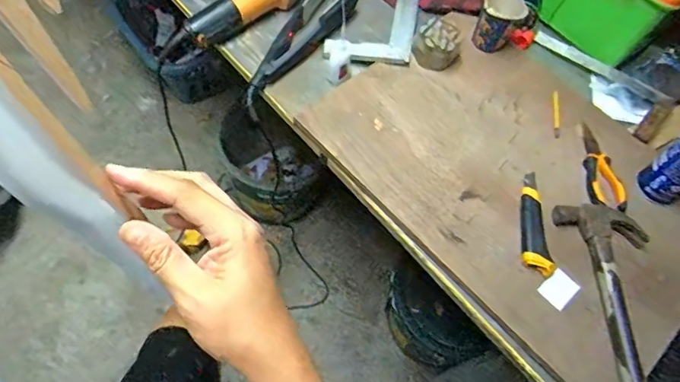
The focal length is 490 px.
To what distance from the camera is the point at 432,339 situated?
3.962 feet

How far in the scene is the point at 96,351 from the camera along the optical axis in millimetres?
1293

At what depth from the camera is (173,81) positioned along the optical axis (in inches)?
60.22

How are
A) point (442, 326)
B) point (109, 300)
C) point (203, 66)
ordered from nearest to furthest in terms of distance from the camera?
1. point (442, 326)
2. point (109, 300)
3. point (203, 66)

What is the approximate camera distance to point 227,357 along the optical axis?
300 millimetres

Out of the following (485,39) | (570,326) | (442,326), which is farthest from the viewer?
(442,326)

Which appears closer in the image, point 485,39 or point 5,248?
point 485,39

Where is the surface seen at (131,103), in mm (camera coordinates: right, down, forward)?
(-701, -295, 1649)

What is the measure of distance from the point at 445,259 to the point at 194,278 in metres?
0.47

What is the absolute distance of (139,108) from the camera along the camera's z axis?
1.63m

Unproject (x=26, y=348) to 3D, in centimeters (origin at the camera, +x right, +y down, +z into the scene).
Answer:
(-81.2, 40.8, 127.0)

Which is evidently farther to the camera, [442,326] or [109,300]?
[109,300]

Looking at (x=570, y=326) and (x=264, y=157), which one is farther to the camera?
(x=264, y=157)

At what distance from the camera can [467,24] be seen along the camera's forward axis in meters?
0.88

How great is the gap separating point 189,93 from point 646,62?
4.031 ft

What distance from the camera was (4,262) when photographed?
1.36m

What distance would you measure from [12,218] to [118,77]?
61.0cm

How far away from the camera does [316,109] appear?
770 mm

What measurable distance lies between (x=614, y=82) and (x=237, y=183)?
1037mm

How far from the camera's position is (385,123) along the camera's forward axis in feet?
2.55

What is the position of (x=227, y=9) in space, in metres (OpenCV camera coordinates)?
(-0.187, -0.301, 0.815)

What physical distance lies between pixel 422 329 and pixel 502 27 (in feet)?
2.49

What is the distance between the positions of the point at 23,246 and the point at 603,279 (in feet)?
4.73
